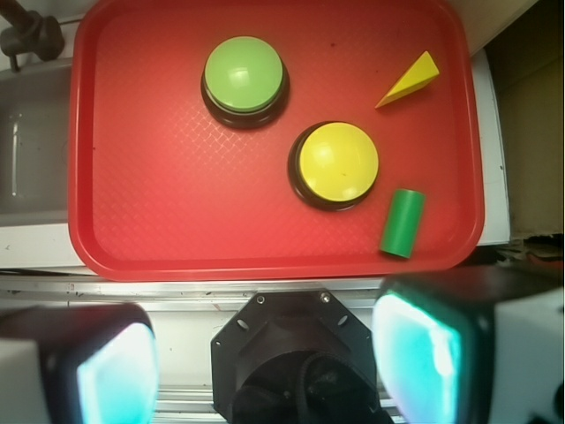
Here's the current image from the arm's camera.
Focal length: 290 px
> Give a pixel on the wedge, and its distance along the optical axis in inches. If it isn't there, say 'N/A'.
<410, 79>, 10.7 in
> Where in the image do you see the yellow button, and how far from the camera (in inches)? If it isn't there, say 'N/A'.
<337, 162>, 10.1 in
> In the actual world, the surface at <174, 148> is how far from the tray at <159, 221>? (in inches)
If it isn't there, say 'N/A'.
2.9
